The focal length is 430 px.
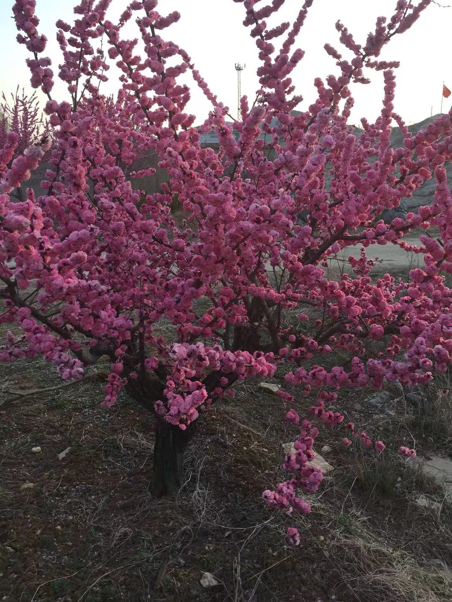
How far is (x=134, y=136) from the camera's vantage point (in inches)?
120

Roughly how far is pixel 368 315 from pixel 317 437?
124 cm

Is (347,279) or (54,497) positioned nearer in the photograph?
(54,497)

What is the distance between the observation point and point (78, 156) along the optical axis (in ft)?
6.02

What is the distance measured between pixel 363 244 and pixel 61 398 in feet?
8.54

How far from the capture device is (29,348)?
6.16ft

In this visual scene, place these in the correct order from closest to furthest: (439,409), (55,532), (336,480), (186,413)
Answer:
1. (186,413)
2. (55,532)
3. (336,480)
4. (439,409)

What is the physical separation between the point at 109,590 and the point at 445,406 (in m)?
2.74

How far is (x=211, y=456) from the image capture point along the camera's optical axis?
9.27 ft

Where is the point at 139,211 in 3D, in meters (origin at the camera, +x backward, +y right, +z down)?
(-3.30, -0.66, -0.69)

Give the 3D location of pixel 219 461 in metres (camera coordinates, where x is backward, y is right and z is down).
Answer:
(-2.79, -0.04, 1.04)

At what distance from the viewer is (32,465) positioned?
2713 millimetres

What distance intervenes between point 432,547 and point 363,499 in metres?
0.42

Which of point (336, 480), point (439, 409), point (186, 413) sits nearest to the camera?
point (186, 413)

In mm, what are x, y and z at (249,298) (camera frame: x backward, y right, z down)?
(-3895, 213, -21)

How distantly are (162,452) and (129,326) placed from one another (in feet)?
2.78

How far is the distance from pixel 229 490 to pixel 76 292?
5.34 feet

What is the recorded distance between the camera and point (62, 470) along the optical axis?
2668 mm

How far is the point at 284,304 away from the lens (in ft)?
9.57

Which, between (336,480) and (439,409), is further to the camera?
(439,409)

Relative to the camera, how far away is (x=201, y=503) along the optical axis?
2.45 meters

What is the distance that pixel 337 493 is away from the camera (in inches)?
104

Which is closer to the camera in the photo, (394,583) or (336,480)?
(394,583)
